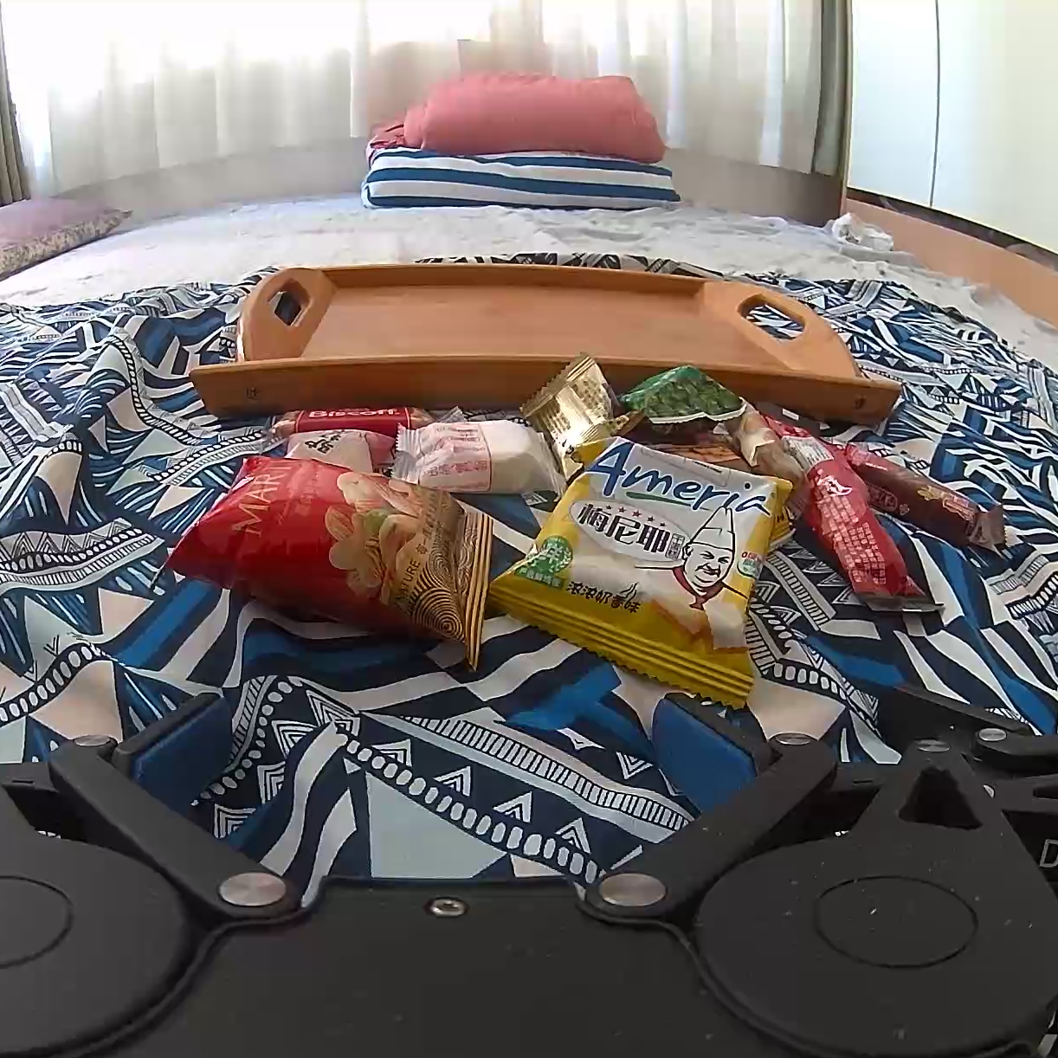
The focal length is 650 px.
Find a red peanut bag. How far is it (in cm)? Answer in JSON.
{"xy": [338, 545], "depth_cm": 15.8}
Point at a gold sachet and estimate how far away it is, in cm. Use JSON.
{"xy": [570, 403], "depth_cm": 26.9}
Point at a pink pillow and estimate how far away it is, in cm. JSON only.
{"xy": [536, 118], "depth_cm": 110.4}
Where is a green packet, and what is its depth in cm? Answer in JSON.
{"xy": [684, 399], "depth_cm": 25.0}
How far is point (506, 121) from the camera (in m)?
1.104
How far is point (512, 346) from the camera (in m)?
0.361
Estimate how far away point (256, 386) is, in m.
0.292
